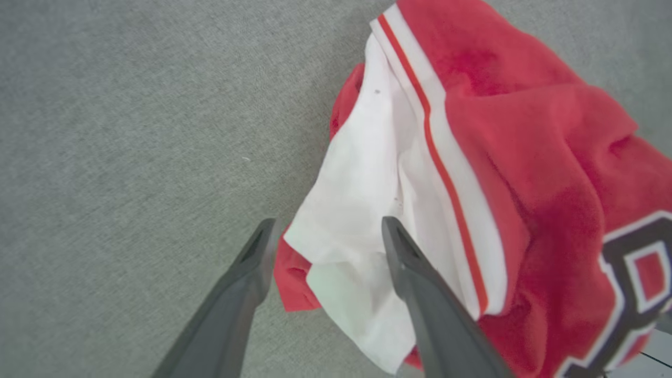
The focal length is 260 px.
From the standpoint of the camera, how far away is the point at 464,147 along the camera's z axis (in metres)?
0.101

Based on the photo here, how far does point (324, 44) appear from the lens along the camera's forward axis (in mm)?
152

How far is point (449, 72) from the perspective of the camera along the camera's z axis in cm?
11.6

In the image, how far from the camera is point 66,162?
0.131 meters

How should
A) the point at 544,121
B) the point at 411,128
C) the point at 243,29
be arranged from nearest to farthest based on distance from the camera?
the point at 544,121
the point at 411,128
the point at 243,29

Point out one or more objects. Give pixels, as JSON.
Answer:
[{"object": "white sleeve", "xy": [368, 174]}]

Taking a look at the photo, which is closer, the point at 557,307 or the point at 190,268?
the point at 557,307

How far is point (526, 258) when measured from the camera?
95mm

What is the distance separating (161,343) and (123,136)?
0.118 m

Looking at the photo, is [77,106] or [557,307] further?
[77,106]

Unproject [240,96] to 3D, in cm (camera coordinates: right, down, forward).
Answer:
(-5.3, -4.8, 14.5)

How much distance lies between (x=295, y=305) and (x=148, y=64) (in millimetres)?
156

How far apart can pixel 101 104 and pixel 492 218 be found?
0.195 metres

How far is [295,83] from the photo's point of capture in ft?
0.492

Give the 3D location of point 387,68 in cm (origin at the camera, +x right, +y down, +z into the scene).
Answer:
(2.6, -5.4, 12.4)

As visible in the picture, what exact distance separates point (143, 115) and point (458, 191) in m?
0.161

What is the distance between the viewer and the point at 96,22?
134 millimetres

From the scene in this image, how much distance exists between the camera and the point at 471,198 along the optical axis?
0.098 metres
